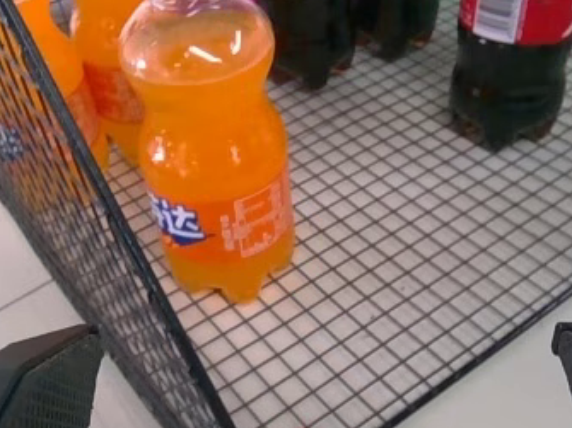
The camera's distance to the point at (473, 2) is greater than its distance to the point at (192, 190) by 7.4 cm.
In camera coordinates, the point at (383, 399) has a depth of 25.9 cm.
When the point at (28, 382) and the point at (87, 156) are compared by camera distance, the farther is the point at (87, 156).
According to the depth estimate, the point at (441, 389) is 25.8 cm from the camera.
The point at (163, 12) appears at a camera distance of 23.2 cm.
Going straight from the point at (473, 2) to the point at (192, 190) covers 17.3 cm.
